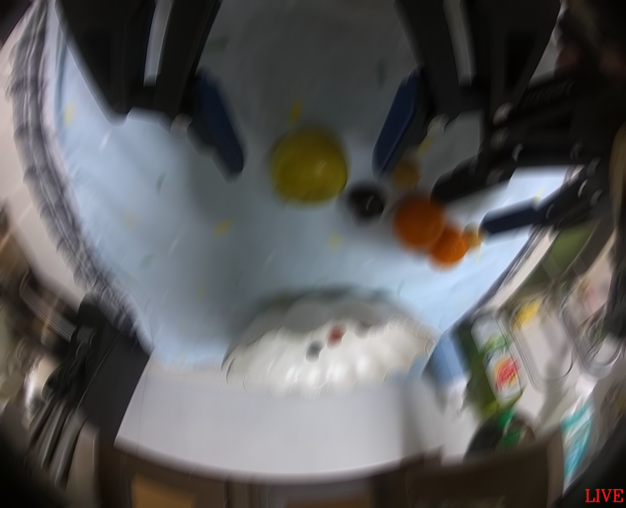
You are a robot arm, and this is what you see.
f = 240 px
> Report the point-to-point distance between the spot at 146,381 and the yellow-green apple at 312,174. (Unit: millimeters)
536
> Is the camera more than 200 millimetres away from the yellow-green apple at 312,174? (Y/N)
N.
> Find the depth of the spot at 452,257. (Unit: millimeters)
200
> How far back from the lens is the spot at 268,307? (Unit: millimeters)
283
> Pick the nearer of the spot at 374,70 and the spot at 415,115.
spot at 415,115
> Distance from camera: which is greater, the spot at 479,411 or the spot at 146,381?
spot at 146,381
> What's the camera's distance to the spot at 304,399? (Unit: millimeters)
382
